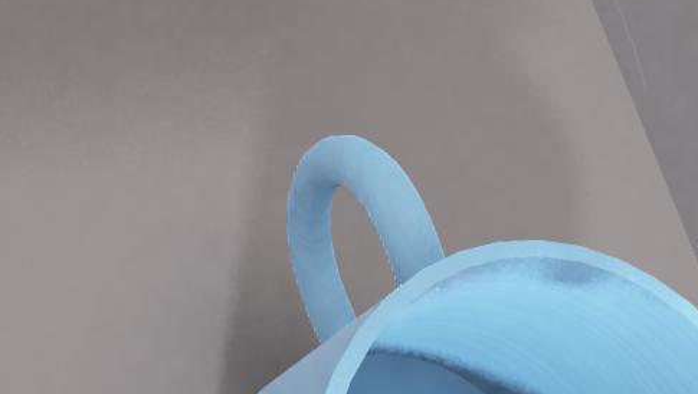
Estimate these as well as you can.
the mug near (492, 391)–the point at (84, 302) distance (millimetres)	102
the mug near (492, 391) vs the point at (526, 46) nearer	mug near (492, 391)
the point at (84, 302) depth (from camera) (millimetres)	204
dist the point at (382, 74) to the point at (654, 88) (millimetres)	100
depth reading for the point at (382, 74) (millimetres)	259
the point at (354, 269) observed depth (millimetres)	231
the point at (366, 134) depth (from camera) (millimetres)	249
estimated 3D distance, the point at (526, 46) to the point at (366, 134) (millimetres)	68
